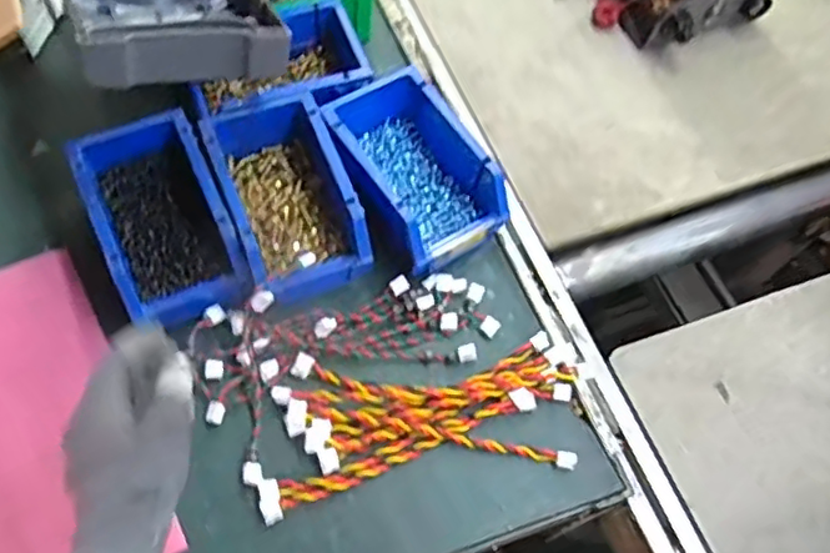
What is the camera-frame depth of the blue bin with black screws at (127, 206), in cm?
59.0
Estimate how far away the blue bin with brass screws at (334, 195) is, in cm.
60.6
